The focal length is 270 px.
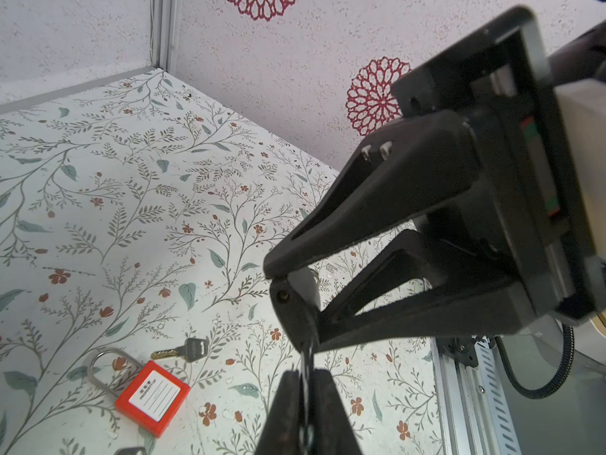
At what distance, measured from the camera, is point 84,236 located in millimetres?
322

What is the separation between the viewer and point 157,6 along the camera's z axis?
1.992 ft

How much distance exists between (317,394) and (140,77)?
0.704 meters

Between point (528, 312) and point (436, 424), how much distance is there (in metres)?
0.342

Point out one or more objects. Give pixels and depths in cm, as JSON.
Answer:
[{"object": "square plastic padlock", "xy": [149, 398], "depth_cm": 23.3}, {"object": "pale table sheet", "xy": [66, 199], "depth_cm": 34.2}]

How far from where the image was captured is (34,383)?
22.6 cm

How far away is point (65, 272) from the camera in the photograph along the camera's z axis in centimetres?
28.9

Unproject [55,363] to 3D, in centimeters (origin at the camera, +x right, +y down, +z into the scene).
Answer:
(-21.6, 11.1, 23.9)

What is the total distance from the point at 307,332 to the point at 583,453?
601 mm

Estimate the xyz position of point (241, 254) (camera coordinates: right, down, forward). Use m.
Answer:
(-0.089, 0.036, 0.395)

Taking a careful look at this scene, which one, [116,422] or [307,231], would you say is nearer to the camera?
[307,231]

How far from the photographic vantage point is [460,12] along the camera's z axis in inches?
20.31

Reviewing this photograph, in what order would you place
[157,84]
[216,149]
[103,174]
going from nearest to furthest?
[103,174]
[216,149]
[157,84]

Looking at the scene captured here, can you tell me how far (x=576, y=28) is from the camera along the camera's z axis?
19.20 inches

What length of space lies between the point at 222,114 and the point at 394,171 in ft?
2.041

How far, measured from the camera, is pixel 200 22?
629 millimetres

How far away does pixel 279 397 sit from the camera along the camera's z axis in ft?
0.258

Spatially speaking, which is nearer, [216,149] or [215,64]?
[216,149]
